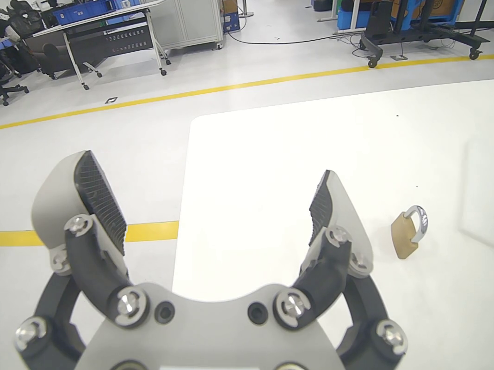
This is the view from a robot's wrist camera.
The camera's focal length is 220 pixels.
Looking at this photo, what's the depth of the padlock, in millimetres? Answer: ~235 mm.
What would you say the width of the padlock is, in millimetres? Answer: ~35 mm.
